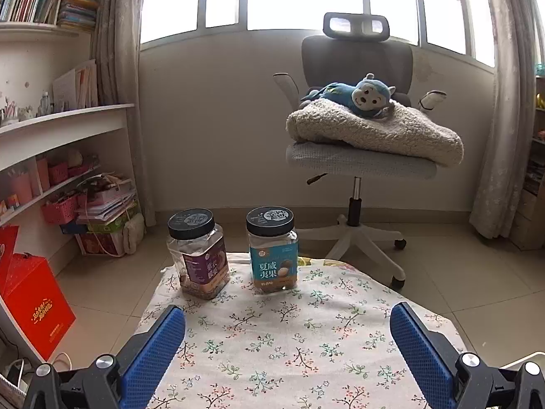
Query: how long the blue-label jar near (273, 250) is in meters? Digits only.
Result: 0.176
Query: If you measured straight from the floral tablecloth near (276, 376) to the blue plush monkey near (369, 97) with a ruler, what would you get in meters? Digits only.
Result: 0.743
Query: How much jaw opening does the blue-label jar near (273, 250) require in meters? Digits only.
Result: 0.095
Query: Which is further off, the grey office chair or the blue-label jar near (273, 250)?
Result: grey office chair
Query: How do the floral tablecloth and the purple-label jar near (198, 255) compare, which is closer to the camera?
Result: floral tablecloth
